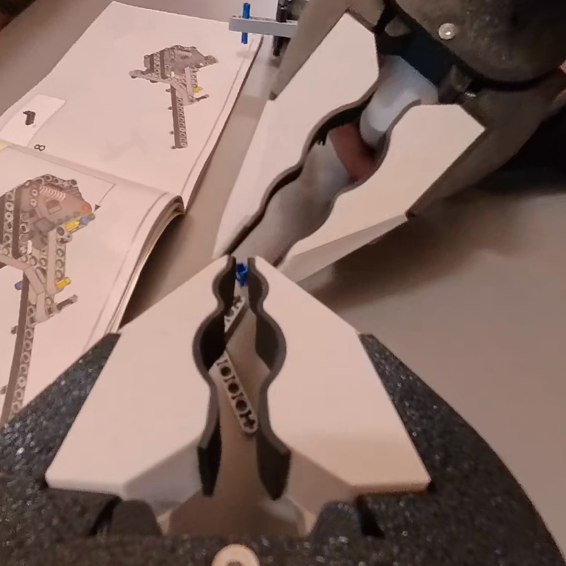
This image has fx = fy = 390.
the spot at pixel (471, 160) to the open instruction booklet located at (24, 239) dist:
187 millimeters
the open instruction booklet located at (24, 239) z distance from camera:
167 millimeters
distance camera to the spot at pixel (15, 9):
288 millimeters
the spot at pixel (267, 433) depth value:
71 millimeters
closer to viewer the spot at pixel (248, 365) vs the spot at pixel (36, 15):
the spot at pixel (248, 365)
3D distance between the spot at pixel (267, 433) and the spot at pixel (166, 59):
301 millimeters
